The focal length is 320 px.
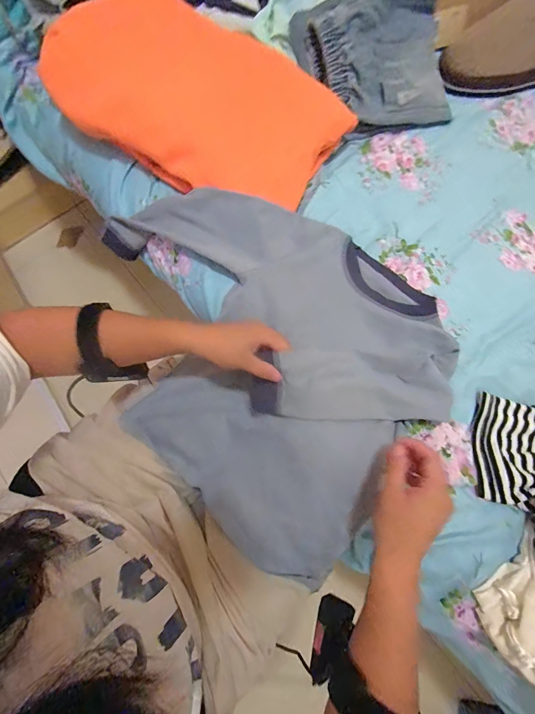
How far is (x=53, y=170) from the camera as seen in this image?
2.013 ft

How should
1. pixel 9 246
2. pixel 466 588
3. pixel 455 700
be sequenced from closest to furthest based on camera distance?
1. pixel 466 588
2. pixel 455 700
3. pixel 9 246

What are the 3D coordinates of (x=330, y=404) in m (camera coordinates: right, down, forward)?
(0.077, 0.058, 0.387)

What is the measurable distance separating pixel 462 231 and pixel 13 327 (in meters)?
0.61

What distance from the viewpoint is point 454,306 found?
466 millimetres

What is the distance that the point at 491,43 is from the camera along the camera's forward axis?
1.752 feet

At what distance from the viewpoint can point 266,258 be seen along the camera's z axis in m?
0.44

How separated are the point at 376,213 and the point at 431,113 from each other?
21.8 cm

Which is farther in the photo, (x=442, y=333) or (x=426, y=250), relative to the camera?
(x=426, y=250)

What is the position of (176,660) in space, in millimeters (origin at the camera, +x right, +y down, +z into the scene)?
(-76, 252, 265)

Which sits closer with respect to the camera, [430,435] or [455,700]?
[430,435]

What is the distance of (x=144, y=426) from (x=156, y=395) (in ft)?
0.14

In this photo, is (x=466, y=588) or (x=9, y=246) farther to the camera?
(x=9, y=246)

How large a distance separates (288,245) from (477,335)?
0.975ft

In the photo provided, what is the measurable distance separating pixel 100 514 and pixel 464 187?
69.9 cm

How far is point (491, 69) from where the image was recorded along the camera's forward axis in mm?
552

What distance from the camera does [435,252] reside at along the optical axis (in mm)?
485

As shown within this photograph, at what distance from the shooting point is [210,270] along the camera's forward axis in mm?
462

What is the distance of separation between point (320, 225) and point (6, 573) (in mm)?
490

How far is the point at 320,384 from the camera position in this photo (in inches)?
15.19

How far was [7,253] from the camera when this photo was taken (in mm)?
1001

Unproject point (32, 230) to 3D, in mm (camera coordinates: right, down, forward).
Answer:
(-743, -400, 1008)

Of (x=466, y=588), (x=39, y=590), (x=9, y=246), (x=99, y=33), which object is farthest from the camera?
(x=9, y=246)
